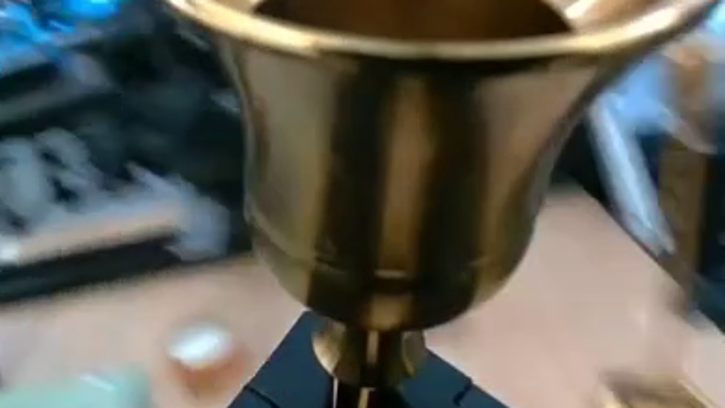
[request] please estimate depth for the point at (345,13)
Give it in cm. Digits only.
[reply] 7.8
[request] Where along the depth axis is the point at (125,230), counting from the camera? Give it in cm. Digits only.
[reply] 73.6
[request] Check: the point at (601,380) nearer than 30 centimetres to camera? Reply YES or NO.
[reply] NO
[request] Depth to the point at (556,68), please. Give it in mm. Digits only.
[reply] 50
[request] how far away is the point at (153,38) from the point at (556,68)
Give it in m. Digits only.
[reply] 0.396
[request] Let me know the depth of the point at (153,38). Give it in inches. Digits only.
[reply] 15.7
